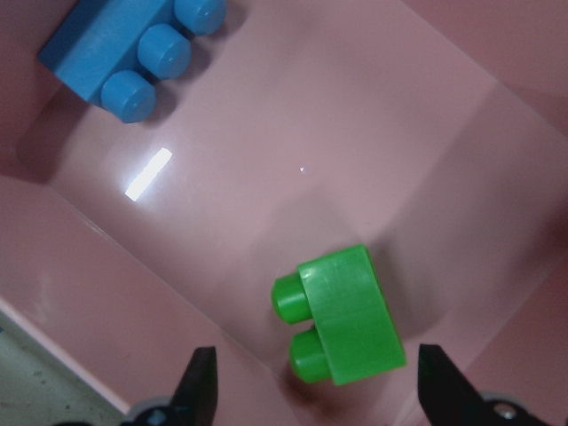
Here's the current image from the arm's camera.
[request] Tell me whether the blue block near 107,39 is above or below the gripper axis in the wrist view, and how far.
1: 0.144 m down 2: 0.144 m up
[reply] 2
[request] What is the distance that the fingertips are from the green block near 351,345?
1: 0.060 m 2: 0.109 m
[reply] 1
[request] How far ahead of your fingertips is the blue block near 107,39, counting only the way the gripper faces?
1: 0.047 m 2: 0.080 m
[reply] 2
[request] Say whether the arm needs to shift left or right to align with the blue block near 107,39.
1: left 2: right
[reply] 1
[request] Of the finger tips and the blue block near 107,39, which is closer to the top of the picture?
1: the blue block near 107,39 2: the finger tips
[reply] 1
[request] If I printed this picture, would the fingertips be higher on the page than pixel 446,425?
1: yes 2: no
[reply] 1
